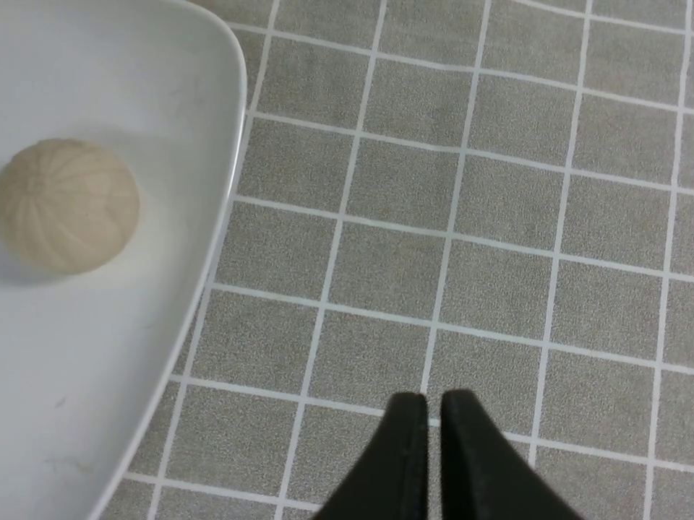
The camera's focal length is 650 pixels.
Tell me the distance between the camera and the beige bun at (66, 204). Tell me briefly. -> About 253 mm.
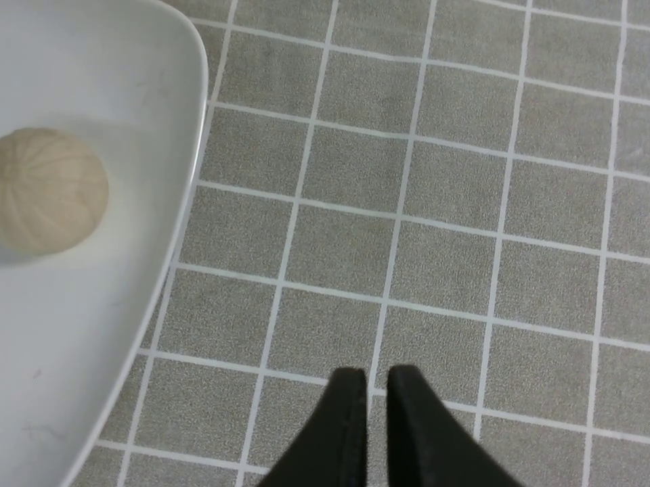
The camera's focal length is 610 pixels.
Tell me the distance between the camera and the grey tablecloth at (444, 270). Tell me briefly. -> About 283 mm.
